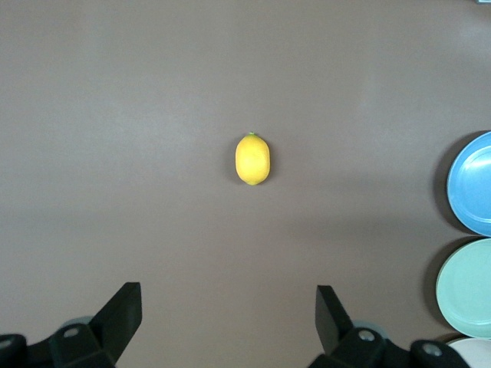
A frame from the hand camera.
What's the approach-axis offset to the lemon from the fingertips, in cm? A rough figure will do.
35 cm more.
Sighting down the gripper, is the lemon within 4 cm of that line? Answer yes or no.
no
